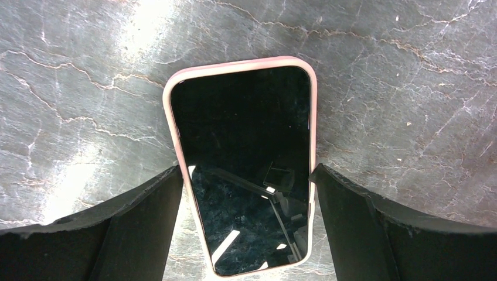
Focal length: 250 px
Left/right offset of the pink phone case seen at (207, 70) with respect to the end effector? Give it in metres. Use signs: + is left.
+0.020
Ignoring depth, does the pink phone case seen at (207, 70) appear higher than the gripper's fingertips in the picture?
yes
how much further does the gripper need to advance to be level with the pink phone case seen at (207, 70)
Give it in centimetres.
2.3
